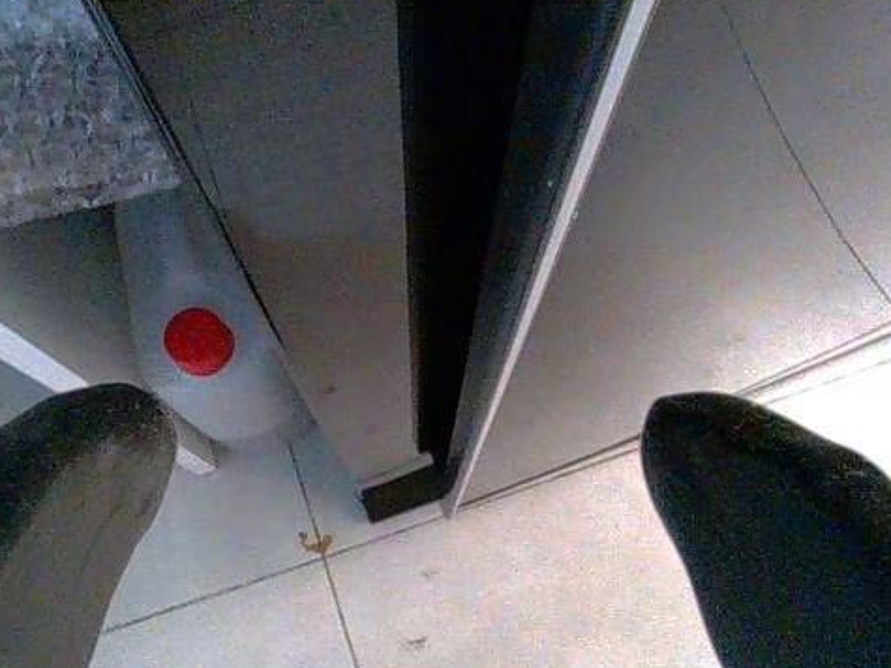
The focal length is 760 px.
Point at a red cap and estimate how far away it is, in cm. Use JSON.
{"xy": [199, 342], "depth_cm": 51.2}
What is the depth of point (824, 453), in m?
0.08
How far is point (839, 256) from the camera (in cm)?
73.3
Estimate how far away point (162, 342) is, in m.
0.53
